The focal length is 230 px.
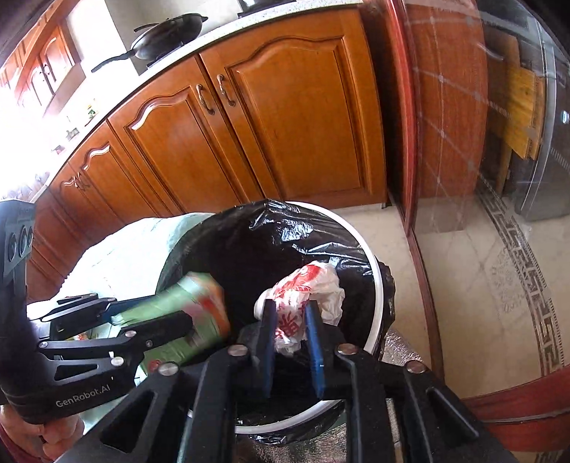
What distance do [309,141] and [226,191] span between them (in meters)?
0.370

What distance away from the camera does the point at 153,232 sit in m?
0.344

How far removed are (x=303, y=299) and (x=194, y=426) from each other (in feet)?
0.294

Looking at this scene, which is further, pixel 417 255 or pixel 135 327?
pixel 417 255

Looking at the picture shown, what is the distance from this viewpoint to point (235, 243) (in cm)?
24.5

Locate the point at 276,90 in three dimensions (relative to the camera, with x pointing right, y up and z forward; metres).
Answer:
(-0.024, 0.401, 0.562)

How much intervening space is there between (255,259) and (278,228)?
52 mm

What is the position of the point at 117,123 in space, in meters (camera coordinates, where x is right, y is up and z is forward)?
(-0.624, 0.421, 0.620)

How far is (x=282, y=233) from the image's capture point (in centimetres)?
21.5

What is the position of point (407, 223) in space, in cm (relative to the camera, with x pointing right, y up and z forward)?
(41.9, 3.4, 70.4)

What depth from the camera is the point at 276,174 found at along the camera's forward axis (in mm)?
782

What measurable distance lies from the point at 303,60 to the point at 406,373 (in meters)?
0.665

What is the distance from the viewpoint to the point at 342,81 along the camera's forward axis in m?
0.520

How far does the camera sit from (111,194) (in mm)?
889

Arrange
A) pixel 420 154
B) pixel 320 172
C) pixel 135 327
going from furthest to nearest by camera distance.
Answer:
pixel 320 172 → pixel 420 154 → pixel 135 327

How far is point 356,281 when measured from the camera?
0.161 metres

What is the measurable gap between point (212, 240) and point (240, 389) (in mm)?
186

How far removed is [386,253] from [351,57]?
62.4 centimetres

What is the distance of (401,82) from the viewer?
0.426 metres

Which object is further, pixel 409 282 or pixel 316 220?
pixel 409 282

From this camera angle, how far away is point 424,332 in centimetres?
50.8

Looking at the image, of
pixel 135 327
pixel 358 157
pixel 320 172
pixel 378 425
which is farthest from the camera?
pixel 320 172
